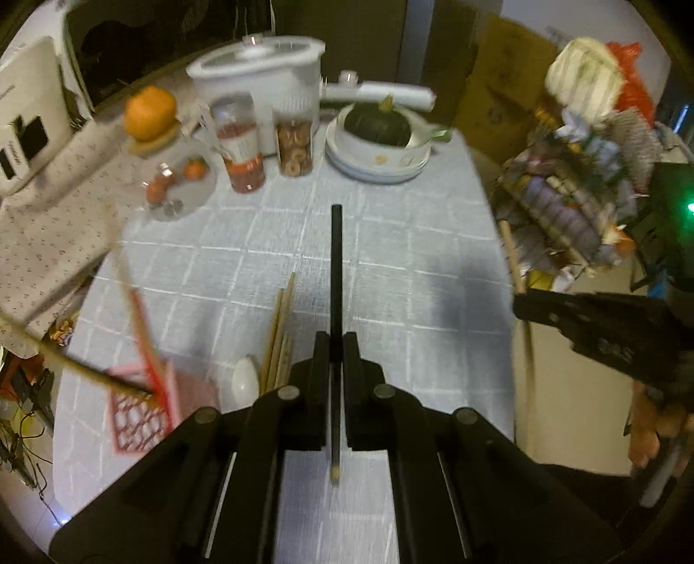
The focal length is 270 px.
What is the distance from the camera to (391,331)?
0.285m

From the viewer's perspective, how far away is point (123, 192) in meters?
0.437

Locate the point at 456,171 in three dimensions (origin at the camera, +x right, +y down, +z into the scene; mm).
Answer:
(222, -188, 430)

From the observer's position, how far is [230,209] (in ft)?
1.191

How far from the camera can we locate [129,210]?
0.462 meters

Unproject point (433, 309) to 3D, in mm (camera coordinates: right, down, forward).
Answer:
(116, 42, 299)

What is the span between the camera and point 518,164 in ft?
1.335

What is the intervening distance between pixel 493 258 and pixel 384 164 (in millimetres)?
208

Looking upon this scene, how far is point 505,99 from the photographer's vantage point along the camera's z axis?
66.9 centimetres

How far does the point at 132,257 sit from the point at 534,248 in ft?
2.407

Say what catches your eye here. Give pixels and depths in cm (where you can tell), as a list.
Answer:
- tablecloth [391, 260]: 33.0 cm
- black chopstick [335, 278]

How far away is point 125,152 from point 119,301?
35.8 cm

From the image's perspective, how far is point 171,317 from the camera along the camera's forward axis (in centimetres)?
27.7

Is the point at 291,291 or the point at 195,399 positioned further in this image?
the point at 291,291

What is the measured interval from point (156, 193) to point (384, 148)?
339 mm

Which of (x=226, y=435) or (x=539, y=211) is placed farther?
(x=539, y=211)

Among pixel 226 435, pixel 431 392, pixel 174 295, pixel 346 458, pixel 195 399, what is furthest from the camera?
pixel 174 295

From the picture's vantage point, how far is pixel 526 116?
0.649 metres
